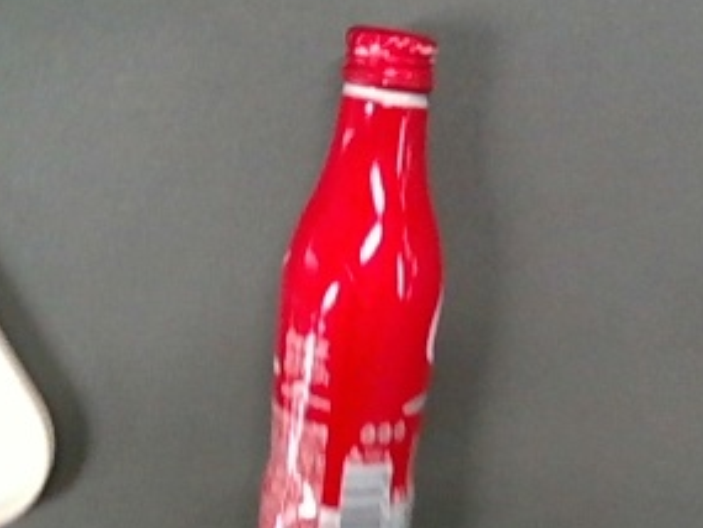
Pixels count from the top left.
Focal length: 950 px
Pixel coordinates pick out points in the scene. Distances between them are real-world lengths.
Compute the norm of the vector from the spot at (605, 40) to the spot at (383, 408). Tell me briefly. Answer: Approximately 141 mm.
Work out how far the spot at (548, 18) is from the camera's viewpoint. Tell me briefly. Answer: Around 311 mm.
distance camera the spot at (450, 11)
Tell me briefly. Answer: 315 mm.
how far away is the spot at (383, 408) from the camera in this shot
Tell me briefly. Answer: Looks like 296 mm.
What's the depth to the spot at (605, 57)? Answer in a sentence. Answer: It's roughly 310 mm from the lens.
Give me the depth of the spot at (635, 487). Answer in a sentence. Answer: It's roughly 337 mm from the lens.
